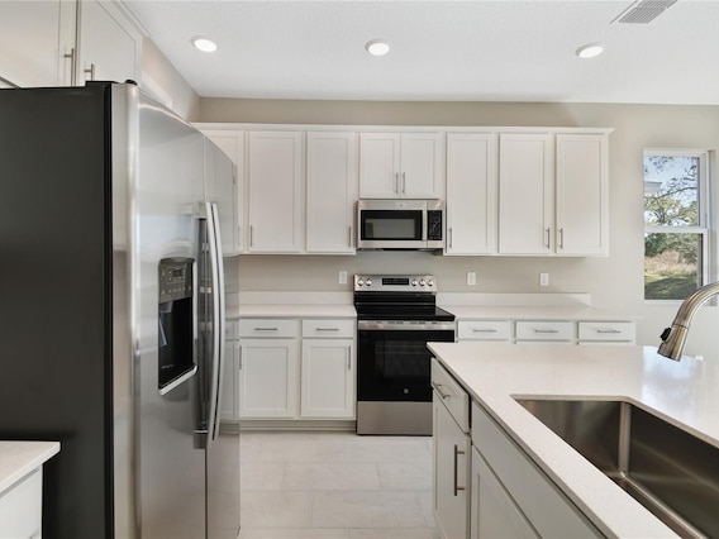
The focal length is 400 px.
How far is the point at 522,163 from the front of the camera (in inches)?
136

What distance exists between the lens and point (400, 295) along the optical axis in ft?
12.0

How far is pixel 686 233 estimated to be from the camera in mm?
3904

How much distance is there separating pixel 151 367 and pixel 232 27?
2.30m

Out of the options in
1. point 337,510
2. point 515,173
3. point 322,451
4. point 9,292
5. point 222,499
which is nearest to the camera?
point 9,292

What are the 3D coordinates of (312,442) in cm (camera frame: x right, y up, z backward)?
(-36, -129, -299)

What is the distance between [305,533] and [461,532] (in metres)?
0.90

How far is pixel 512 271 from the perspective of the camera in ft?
12.5

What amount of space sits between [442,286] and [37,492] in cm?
324

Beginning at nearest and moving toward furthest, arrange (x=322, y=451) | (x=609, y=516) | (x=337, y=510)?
(x=609, y=516) < (x=337, y=510) < (x=322, y=451)

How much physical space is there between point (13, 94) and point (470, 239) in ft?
10.1

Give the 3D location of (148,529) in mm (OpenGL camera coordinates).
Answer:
(-566, -697, -1051)

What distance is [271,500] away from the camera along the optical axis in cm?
224

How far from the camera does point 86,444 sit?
38.5 inches

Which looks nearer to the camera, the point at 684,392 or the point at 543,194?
the point at 684,392

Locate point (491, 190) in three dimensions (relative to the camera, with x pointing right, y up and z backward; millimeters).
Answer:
(1118, 672, -3452)

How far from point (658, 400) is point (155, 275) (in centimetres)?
150

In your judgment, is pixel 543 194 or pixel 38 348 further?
pixel 543 194

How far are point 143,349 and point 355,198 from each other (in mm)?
2574

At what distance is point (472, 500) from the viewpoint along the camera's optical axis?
4.46ft

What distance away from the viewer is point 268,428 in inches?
124

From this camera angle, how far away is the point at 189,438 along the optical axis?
1.28 metres

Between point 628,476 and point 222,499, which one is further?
point 222,499
